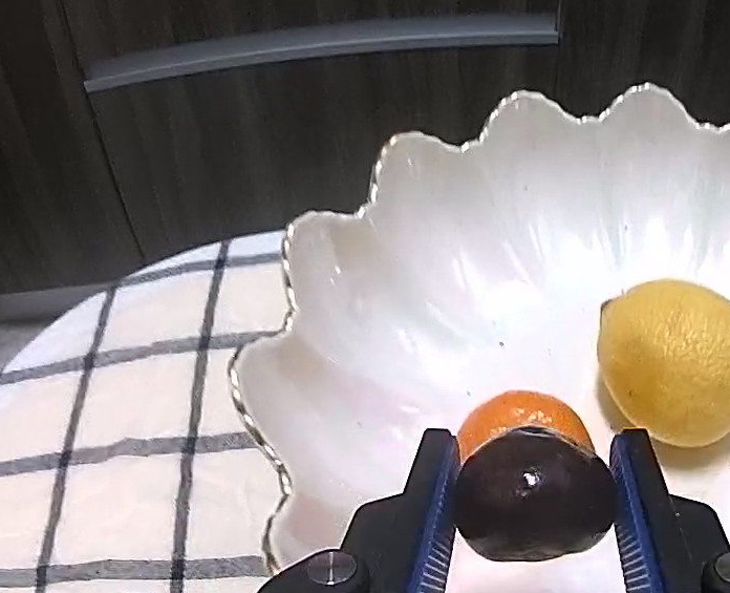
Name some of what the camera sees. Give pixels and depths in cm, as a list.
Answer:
- dark passion fruit (534, 506): 9.6 cm
- scalloped white bowl (437, 244): 26.5 cm

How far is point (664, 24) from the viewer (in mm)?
659

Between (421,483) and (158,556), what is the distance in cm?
16.5

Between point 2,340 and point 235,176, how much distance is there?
576mm

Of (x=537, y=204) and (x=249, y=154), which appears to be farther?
(x=249, y=154)

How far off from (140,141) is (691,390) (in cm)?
77.4

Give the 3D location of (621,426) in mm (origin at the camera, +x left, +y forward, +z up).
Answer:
(-93, 221, -49)

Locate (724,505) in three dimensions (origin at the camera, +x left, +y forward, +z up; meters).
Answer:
(-0.121, 0.191, -0.075)

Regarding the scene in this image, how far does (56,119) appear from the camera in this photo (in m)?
0.777

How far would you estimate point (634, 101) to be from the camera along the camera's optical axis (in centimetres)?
27.4

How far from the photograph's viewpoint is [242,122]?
77.8 centimetres

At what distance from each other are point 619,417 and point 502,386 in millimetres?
47

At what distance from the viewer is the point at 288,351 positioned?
0.208 metres

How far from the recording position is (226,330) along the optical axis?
11.87 inches

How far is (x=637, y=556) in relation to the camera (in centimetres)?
7.9

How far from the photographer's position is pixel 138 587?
212mm

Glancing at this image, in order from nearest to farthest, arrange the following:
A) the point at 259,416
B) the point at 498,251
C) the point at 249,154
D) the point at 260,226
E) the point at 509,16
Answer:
1. the point at 259,416
2. the point at 498,251
3. the point at 509,16
4. the point at 249,154
5. the point at 260,226
